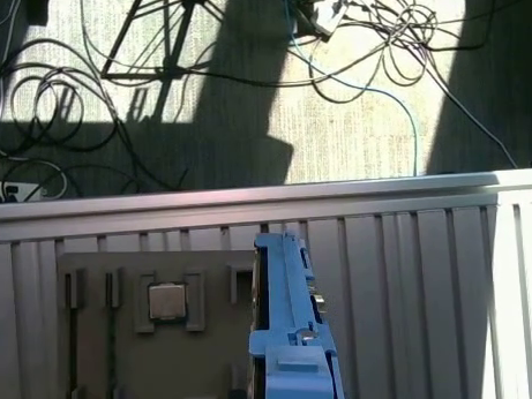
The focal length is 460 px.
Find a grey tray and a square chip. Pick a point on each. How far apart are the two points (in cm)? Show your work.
Grey tray: pixel (162, 375), depth ≈ 43.3 cm
Square chip: pixel (166, 299), depth ≈ 42.7 cm
Difference in the image plane ≈ 7.4 cm
Depth difference = 43.3 − 42.7 = 0.6 cm
Straight-line distance = √(difference in the image plane² + depth difference²) = √(7.4² + 0.6²) = 7.4 cm
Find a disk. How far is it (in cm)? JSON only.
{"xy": [285, 318], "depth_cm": 14.9}
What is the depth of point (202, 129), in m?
1.31
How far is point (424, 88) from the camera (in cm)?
139.8
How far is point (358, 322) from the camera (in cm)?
47.2
